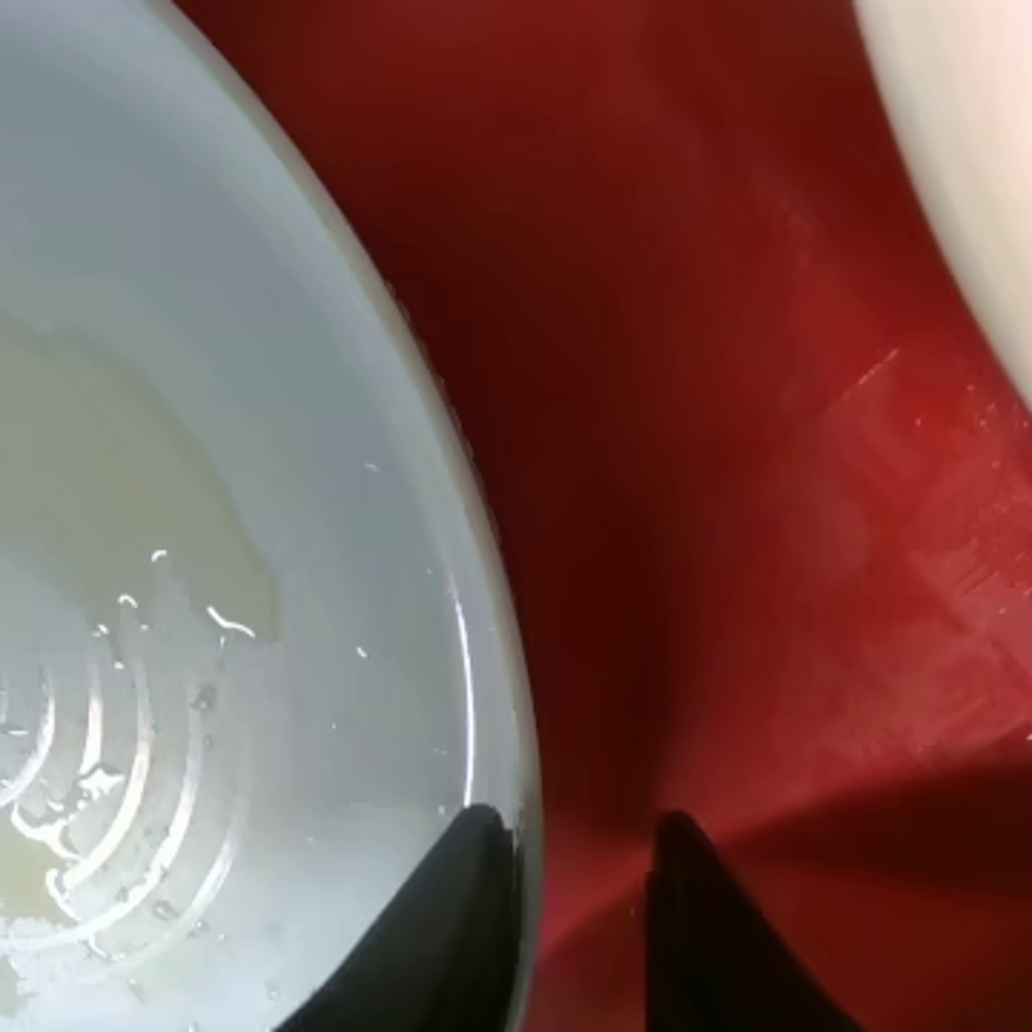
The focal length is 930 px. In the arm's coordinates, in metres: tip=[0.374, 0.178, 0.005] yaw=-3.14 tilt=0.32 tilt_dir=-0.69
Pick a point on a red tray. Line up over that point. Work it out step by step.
Red tray: pixel (870, 657)
Where the gripper would land: (589, 808)
Error right in the picture ~ 0.028 m
Error up in the picture ~ 0.021 m
Picture right, in the arm's axes = (cos(yaw), sin(yaw)) = (cos(-3.14), sin(-3.14)) = (-1.000, -0.002)
Picture up, in the arm's axes = (-sin(yaw), cos(yaw)) = (0.002, -1.000)
Move = error right * picture right + error up * picture up = 0.028 * (-1.000, -0.002) + 0.021 * (0.002, -1.000) = (-0.028, -0.021) m
Goal = tip + move = (0.374, 0.178) + (-0.028, -0.021) = (0.346, 0.157) m
Length of the move = sqrt((-0.028)**2 + (-0.021)**2) = 0.035 m
Lined up before the move (within 0.02 m)? 0.035 >= 0.02, so no
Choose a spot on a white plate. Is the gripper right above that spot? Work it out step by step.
White plate: pixel (73, 505)
Where the gripper would land: (589, 808)
Error right in the picture ~ -0.060 m
Error up in the picture ~ 0.032 m
Picture right, in the arm's axes = (cos(yaw), sin(yaw)) = (cos(-3.14), sin(-3.14)) = (-1.000, -0.002)
Picture up, in the arm's axes = (-sin(yaw), cos(yaw)) = (0.002, -1.000)
Move = error right * picture right + error up * picture up = -0.060 * (-1.000, -0.002) + 0.032 * (0.002, -1.000) = (0.060, -0.032) m
Goal = tip + move = (0.374, 0.178) + (0.060, -0.032) = (0.434, 0.146) m
Length of the move = sqrt(0.060**2 + (-0.032)**2) = 0.068 m
Lined up (within 0.02 m)? 0.068 >= 0.02, so no
